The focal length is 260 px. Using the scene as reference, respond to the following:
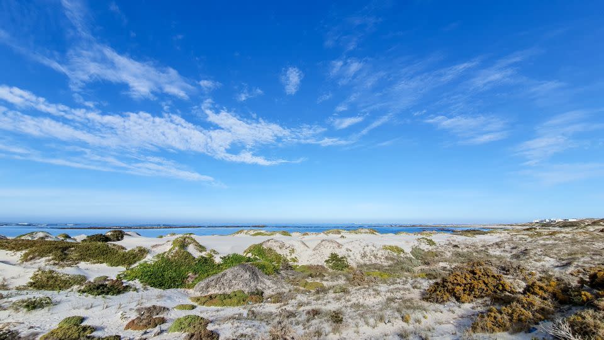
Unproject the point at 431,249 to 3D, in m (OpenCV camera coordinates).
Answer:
(17.22, 10.55, 34.69)

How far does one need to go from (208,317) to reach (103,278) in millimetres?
11302

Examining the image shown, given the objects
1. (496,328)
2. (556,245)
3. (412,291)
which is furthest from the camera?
(556,245)

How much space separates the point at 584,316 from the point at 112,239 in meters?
44.8

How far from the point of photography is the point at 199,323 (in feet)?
43.5

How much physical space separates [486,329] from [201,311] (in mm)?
14975

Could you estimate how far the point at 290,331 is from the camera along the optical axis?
41.0 feet

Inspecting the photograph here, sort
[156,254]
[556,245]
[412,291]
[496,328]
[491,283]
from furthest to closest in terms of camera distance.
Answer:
[556,245]
[156,254]
[412,291]
[491,283]
[496,328]

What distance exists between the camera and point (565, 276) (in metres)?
19.4

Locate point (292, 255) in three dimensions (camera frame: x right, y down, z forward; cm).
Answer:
(-105, 993, 3025)

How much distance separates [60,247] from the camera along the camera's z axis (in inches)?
976

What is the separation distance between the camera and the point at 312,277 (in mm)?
24531

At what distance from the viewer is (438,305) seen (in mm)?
15250

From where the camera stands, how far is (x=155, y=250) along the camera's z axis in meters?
28.1

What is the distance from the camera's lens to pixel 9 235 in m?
56.7

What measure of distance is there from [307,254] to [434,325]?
64.0ft

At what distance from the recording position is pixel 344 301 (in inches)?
687

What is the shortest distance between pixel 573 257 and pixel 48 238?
5832 centimetres

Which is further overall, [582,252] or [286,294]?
[582,252]

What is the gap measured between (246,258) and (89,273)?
13.1 meters

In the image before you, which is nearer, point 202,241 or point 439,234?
point 202,241

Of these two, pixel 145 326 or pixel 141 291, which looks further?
pixel 141 291

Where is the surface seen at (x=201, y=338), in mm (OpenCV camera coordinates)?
(-4506, 7557, 11750)
